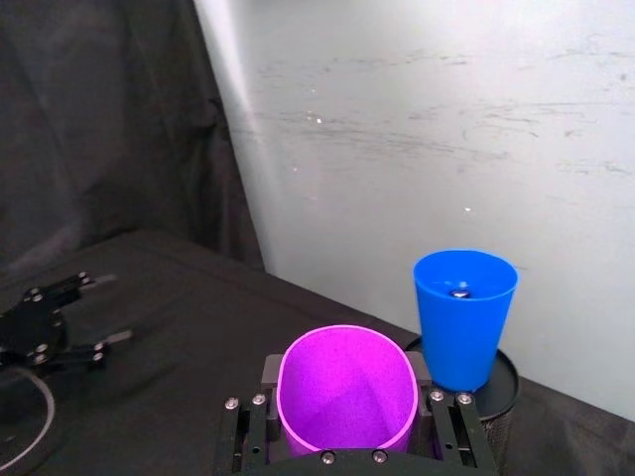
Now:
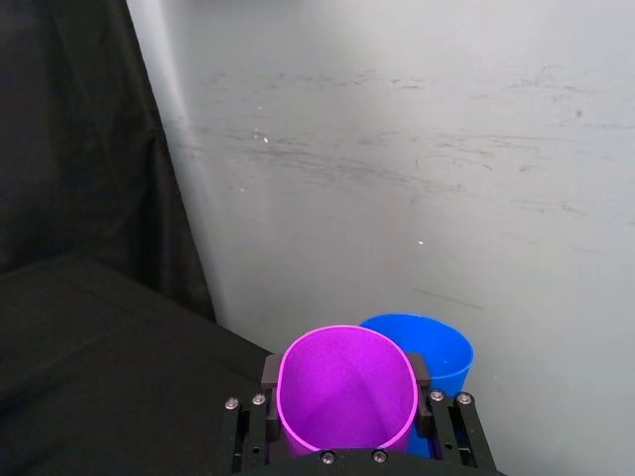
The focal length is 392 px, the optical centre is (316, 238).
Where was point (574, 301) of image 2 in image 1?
[619, 258]
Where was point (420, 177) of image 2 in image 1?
[467, 147]
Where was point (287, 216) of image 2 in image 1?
[338, 192]
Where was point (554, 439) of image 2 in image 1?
[599, 394]
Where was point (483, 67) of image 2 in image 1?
[529, 40]
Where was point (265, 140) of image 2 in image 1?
[318, 121]
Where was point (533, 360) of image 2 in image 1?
[578, 317]
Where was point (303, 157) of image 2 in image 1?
[354, 134]
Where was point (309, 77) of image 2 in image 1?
[361, 60]
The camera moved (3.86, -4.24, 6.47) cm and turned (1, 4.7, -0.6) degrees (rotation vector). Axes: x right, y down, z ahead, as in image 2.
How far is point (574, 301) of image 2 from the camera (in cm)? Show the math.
Match in image 1: (619, 258)
Lens distortion: small
With the camera's turn undone = (619, 258) rotated by (-1, -4.7, 0.6) degrees = (571, 266)
Shift in y = 266 - 301 = -35 px
Pixels from centre = 266 - 238 = 28 px
Depth = (focal length · move down - pixels from centre · move ahead) / shift = (392 · (-4.24) - 28 · 6.47) / (-35) = (-1662.08 - 181.16) / (-35) = -1843.24 / (-35) = 52.7 cm
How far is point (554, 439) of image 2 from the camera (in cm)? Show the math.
Match in image 1: (599, 394)
Lens distortion: small
With the camera's turn undone = (599, 394) rotated by (-1, -4.7, 0.6) degrees = (553, 396)
Shift in y = 396 - 439 = -43 px
Pixels from centre = 396 - 238 = 158 px
Depth = (focal length · move down - pixels from centre · move ahead) / shift = (392 · (-4.24) - 158 · 6.47) / (-43) = (-1662.08 - 1022.26) / (-43) = -2684.34 / (-43) = 62.4 cm
